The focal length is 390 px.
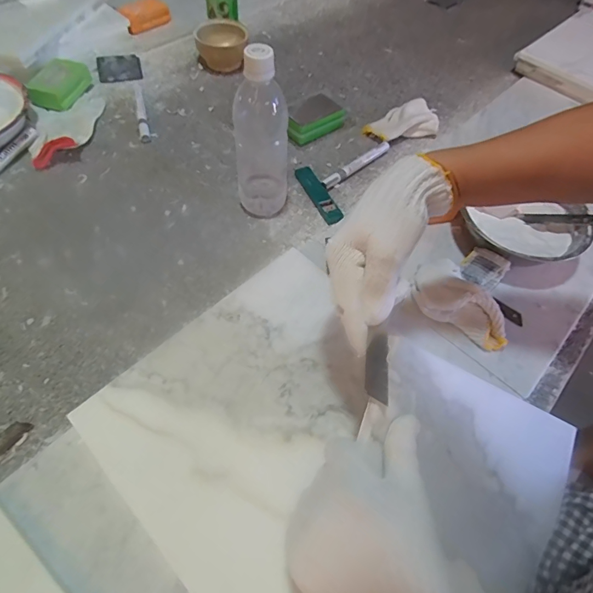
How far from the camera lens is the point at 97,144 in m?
0.600

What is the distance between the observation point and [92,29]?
727mm

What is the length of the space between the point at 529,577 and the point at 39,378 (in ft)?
1.761

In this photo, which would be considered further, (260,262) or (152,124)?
(152,124)

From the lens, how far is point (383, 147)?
0.614 m

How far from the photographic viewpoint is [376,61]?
76.6cm

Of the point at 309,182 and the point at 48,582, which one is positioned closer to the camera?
the point at 48,582

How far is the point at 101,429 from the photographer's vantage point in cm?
36.1

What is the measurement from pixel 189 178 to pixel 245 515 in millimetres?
442

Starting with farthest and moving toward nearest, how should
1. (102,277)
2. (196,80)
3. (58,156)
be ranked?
(196,80) → (58,156) → (102,277)

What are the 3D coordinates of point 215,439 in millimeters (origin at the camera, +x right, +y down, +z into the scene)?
(-76, 135, 366)

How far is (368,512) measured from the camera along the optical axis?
0.797ft

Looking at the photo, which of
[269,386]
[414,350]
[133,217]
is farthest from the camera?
[133,217]

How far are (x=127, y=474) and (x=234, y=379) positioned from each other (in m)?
0.124

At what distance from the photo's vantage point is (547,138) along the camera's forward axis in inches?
10.88

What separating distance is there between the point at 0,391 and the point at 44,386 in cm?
4.2

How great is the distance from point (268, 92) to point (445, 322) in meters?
0.322

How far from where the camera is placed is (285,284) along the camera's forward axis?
0.458m

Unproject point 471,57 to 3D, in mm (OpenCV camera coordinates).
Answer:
(359, -489, 797)

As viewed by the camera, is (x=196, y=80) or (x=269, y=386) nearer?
(x=269, y=386)

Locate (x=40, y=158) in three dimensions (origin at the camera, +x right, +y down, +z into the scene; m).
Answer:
(-0.362, -0.195, 0.551)

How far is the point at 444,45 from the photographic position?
818 mm

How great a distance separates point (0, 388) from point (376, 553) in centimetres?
39.2
